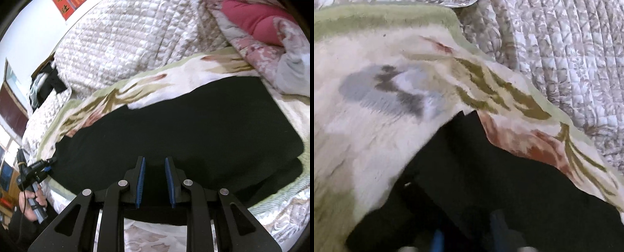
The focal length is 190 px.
Along the camera's viewing axis, the surface at 455,151 is 141 mm out.
Of the surface at 406,47 and the surface at 347,21, the one with the larger depth is the surface at 406,47.
The surface at 315,244 has a depth from the camera of 53 mm.
The depth of the surface at 336,28 is 138 mm.
The camera sees the surface at 606,64 at a depth of 411 mm.
